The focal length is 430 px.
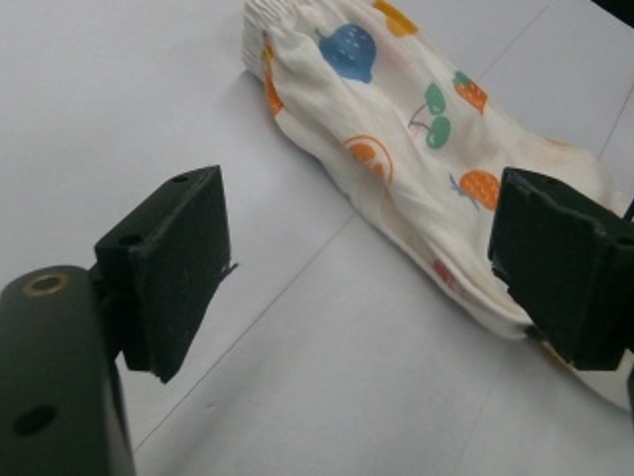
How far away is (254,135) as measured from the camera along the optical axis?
0.205 m

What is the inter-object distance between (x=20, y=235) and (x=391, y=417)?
150 millimetres

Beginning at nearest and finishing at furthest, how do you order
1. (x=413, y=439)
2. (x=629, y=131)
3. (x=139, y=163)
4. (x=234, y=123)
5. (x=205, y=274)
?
(x=205, y=274), (x=413, y=439), (x=139, y=163), (x=234, y=123), (x=629, y=131)

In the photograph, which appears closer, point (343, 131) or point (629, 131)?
point (343, 131)

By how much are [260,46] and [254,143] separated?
4.7cm

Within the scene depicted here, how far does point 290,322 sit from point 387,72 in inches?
5.10

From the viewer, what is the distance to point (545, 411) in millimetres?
176

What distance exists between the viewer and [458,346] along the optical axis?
0.593 ft

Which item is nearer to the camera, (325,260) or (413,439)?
(413,439)

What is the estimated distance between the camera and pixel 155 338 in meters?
0.079

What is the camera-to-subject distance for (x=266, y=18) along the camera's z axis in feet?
0.649

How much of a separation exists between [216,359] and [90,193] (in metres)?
0.083

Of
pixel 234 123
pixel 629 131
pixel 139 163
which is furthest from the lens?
pixel 629 131

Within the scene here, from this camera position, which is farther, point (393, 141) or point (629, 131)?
point (629, 131)

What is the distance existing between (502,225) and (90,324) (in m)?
0.092

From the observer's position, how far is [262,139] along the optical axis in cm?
20.6

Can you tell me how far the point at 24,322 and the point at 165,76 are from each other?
0.172 m

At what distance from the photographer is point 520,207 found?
0.324ft

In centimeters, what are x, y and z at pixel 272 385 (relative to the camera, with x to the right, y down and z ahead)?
(-1.6, 5.3, 15.3)

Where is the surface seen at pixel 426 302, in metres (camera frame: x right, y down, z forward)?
(0.048, 0.028, 0.187)

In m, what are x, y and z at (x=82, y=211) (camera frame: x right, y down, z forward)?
(-0.090, -0.010, 0.166)

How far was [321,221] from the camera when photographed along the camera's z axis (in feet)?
0.632

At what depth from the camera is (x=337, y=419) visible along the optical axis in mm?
154
